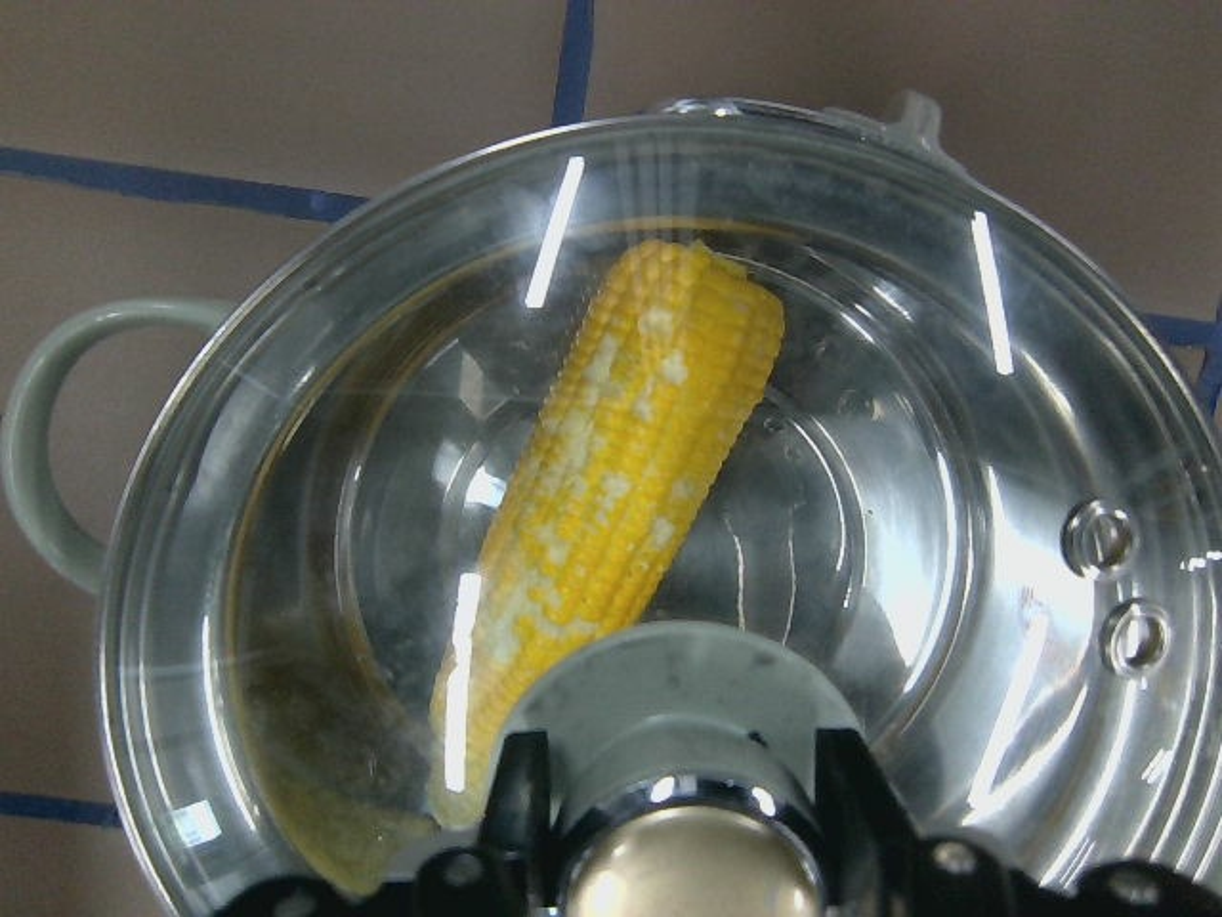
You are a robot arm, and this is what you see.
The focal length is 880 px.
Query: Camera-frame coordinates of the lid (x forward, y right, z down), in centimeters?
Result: (25.8, 9.9, 1.5)
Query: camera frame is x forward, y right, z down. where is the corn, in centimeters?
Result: (21.4, 1.0, -1.8)
